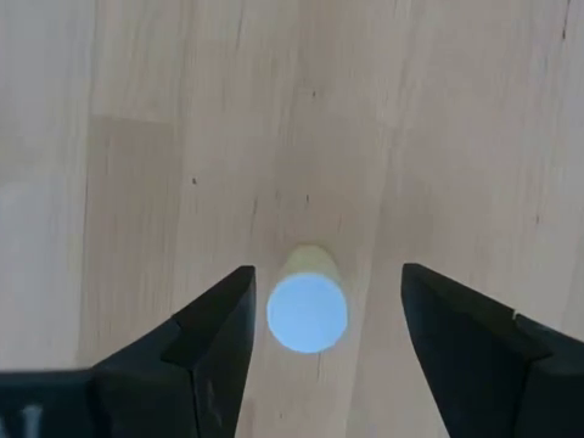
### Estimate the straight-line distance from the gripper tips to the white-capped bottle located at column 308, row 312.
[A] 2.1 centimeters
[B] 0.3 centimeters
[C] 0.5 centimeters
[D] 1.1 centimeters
A

